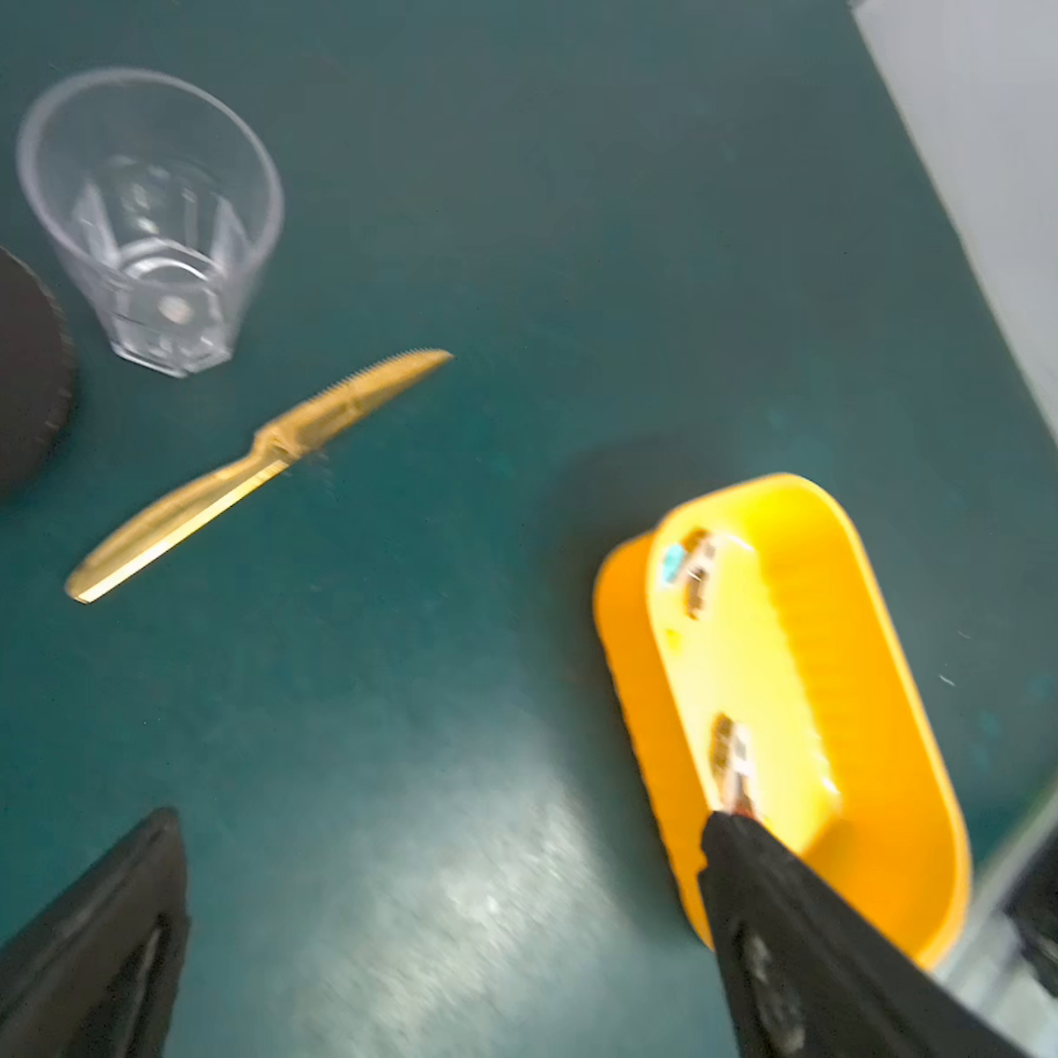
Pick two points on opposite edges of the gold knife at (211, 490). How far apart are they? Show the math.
True size ~ 20.3 cm
Endpoints: (66, 589), (419, 350)
Size in pixels = sqrt((419 - 66)**2 + (589 - 350)**2) = 426 px
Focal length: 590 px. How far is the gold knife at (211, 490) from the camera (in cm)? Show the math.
Distance from the camera = focal length * true size / size in pixels = 590 * 20.3 / 426 = 28.1 cm
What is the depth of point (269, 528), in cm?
28.5
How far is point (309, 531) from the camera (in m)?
0.29
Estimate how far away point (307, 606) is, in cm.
28.4
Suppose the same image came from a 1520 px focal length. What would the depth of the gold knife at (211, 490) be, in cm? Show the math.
Distance from the camera = focal length * true size / size in pixels = 1520 * 20.3 / 426 = 72.4 cm
